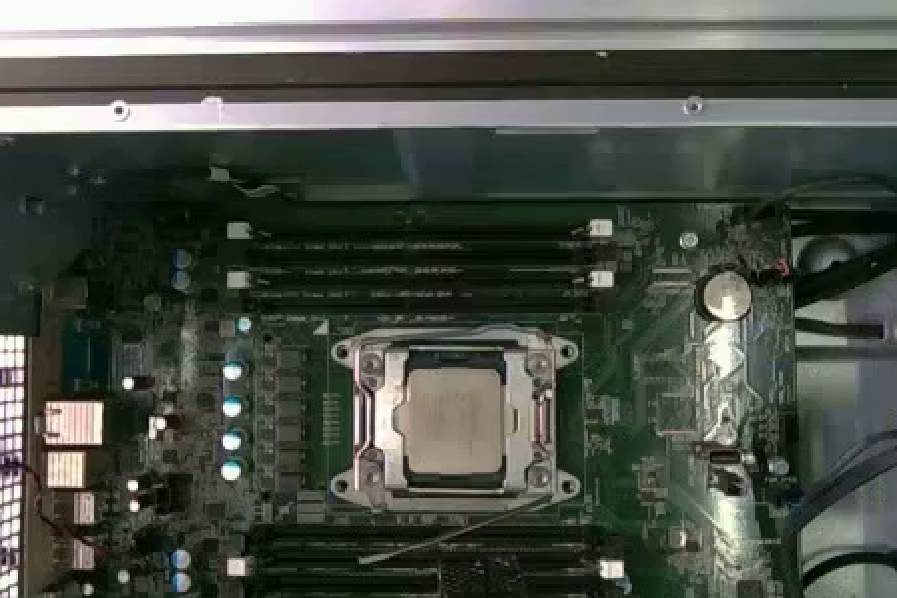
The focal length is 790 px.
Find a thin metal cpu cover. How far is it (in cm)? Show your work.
Pixel: (453, 345)
Endpoints: (353, 419), (555, 419)
Apparent size = 555 - 353 = 202 px
True size ≈ 8.2 cm
Depth = focal length * true size / apparent size = 790 * 8.2 / 202 = 32.1 cm
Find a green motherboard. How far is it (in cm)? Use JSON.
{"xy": [680, 403], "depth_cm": 32.9}
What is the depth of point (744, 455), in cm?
32.4
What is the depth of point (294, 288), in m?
0.329
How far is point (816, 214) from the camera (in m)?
0.329
